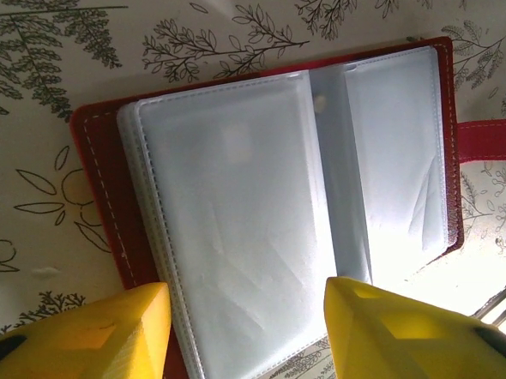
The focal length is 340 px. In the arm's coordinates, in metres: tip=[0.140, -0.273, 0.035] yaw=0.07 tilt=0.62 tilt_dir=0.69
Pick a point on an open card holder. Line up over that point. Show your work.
Open card holder: pixel (238, 190)
Spot straight below the gripper: (234, 285)
Gap right in the picture ≈ 0.002 m
Gap up in the picture ≈ 0.029 m
Picture right, in the arm's axes = (cos(yaw), sin(yaw)) = (cos(0.07), sin(0.07)) = (0.998, 0.070)
Picture up, in the arm's axes = (-sin(yaw), cos(yaw)) = (-0.070, 0.998)
Move = gap right * picture right + gap up * picture up = 0.002 * (0.998, 0.070) + 0.029 * (-0.070, 0.998) = (0.000, 0.029) m
New position = tip + move = (0.140, -0.273) + (0.000, 0.029) = (0.140, -0.244) m
Length of the move = sqrt(0.000^2 + 0.029^2) = 0.029 m
Already lined up (within 0.02 m)? 0.029 >= 0.02, so no
